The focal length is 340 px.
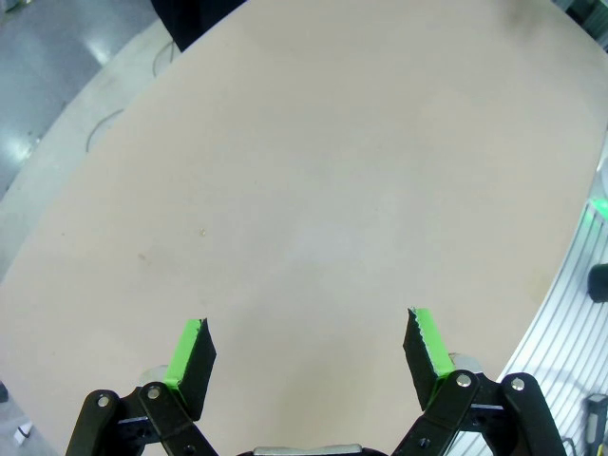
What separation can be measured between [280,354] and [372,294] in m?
0.122

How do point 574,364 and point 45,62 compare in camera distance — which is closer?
point 574,364

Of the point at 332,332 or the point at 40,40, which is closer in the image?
the point at 332,332

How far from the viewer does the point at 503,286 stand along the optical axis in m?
0.376

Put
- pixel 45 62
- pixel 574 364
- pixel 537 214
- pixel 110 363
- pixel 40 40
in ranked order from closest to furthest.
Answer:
pixel 110 363, pixel 537 214, pixel 574 364, pixel 40 40, pixel 45 62

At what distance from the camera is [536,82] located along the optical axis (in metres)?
0.437

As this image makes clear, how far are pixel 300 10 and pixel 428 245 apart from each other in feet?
1.281

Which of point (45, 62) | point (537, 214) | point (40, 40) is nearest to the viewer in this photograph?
point (537, 214)

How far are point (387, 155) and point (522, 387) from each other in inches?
14.01

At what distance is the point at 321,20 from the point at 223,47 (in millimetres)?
151

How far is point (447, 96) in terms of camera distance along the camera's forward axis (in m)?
0.425

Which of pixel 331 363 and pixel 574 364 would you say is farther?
pixel 574 364

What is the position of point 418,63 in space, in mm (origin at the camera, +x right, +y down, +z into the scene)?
(165, -244, 434)

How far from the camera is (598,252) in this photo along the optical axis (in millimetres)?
548

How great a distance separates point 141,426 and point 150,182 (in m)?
0.363

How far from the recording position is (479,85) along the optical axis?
430mm

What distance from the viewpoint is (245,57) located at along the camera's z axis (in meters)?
0.431

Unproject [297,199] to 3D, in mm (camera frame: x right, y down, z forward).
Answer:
(-7, -38, 393)

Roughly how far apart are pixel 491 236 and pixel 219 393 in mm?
376

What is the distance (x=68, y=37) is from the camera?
1.257m

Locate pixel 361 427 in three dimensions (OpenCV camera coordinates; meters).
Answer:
(0.065, 0.221, 0.344)

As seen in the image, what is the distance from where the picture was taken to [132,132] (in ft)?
1.340

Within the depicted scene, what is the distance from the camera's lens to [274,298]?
0.372 m
